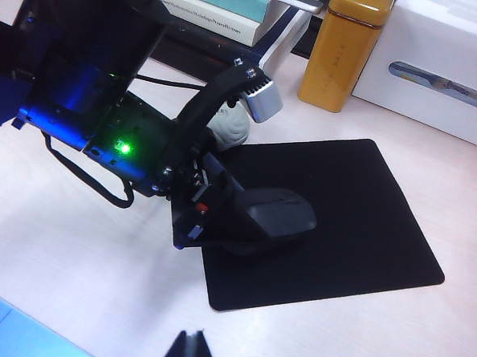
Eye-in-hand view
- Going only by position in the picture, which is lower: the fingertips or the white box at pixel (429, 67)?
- The fingertips
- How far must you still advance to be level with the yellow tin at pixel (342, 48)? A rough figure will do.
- 361 mm
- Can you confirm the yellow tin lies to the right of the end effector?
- Yes
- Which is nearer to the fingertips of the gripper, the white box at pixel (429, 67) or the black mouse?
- The black mouse
